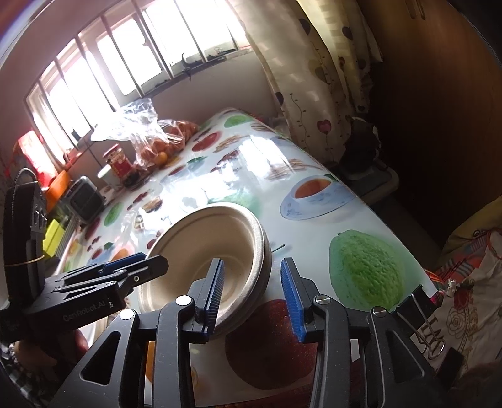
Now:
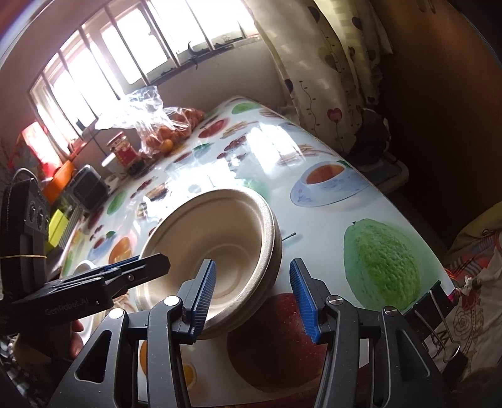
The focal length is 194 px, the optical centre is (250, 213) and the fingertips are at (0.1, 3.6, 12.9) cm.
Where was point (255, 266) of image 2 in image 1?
[249, 275]
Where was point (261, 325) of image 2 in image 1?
[256, 329]
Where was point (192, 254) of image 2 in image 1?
[190, 265]
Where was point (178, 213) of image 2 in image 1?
[176, 228]
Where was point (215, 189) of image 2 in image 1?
[210, 206]
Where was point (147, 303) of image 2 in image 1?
[150, 308]
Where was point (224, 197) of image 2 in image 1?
[219, 213]
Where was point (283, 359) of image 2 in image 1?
[277, 359]
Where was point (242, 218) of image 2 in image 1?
[236, 232]
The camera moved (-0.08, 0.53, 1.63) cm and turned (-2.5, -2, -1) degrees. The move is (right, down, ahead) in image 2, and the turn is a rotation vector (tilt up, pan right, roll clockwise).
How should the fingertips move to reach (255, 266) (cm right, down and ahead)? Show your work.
In image 1: (249, 275)
Lens distortion: small
Without the rotation = (249, 275) rotated by (2.5, 2, 1) degrees = (255, 266)
Shift in x = 255 − 255 = 0 px, too small to triangulate
Depth ≈ 15.3 cm
Right of the camera = (x − centre x) × depth / focal length = (255 − 250) × 15.3 / 194 = 0.4 cm
Down from the camera = (y − centre y) × depth / focal length = (266 − 213) × 15.3 / 194 = 4.2 cm
Offset = (right, down, depth) − fingertips = (0.4, 4.2, 15.3) − (0.1, 3.6, 12.9) = (0.3, 0.6, 2.4) cm
Would closing now pinch that exact spot? no
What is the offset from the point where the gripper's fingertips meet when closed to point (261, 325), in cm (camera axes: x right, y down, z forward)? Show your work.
In image 1: (256, 329)
Lens distortion: too large to triangulate
Depth ≈ 13.8 cm
Right of the camera ≈ 0.9 cm
Down from the camera ≈ 9.1 cm
Offset = (right, down, depth) − fingertips = (0.9, 9.1, 13.8) − (0.1, 3.6, 12.9) = (0.8, 5.5, 0.9) cm
Would closing now pinch that exact spot? no
